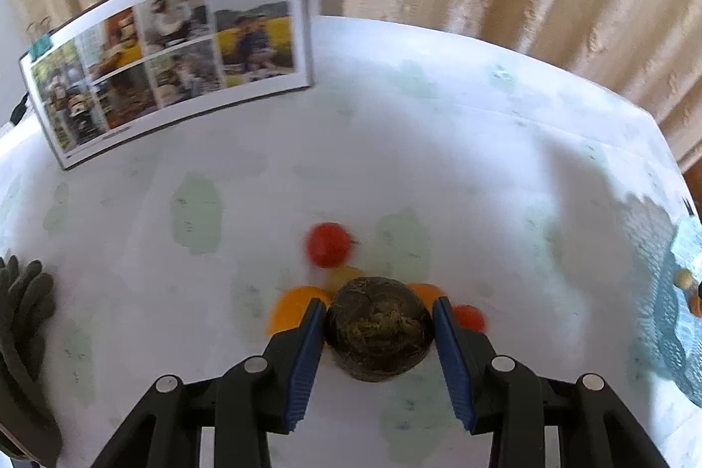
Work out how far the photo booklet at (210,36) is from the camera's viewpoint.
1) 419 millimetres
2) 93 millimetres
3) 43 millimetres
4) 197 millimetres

4

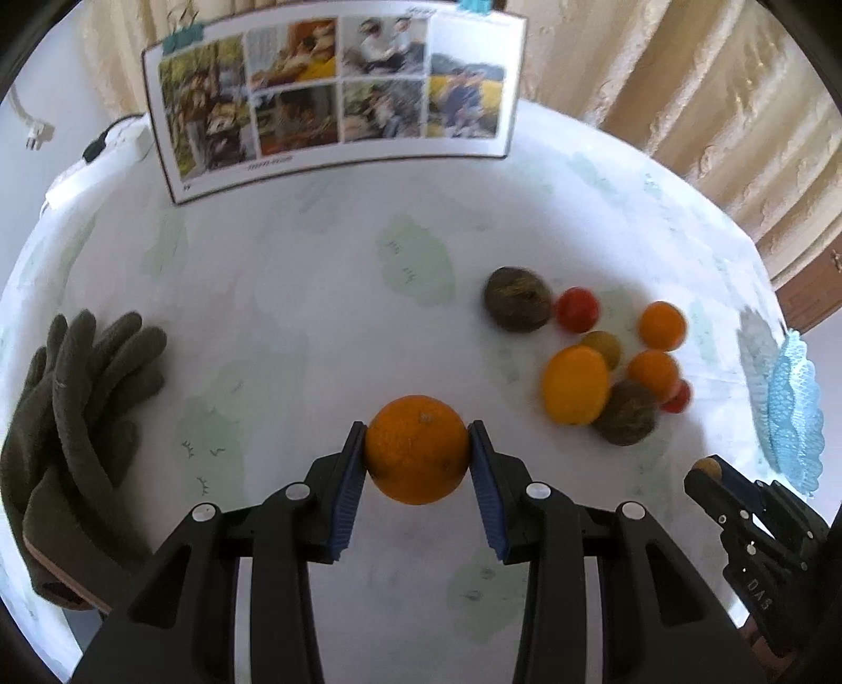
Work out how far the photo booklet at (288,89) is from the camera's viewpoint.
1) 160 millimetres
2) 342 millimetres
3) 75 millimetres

1

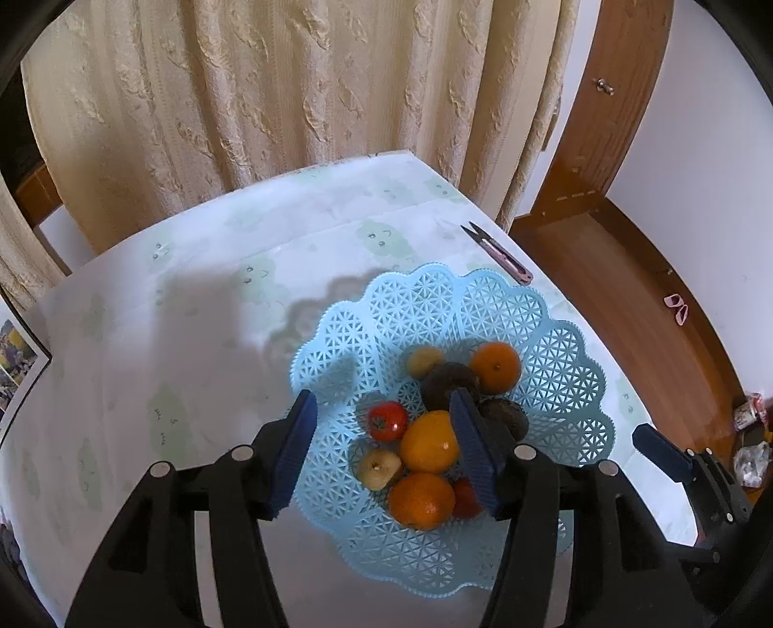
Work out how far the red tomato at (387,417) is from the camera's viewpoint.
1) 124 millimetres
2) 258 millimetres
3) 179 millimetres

3

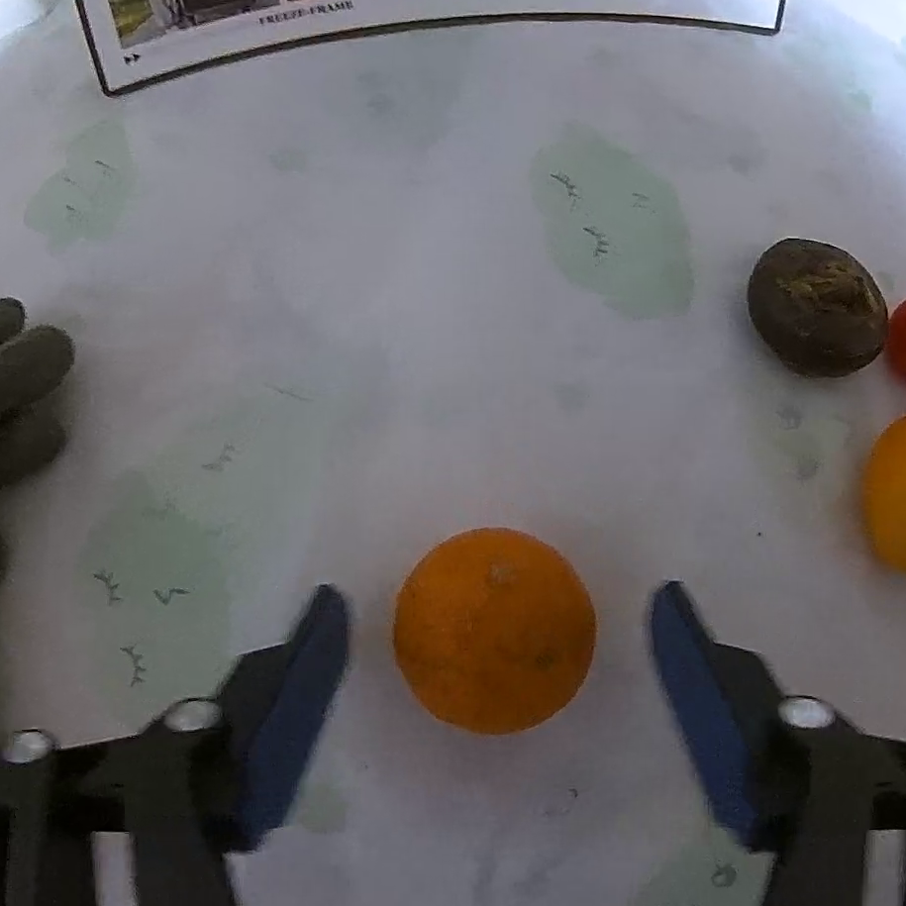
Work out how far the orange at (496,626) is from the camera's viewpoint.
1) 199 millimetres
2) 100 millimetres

2

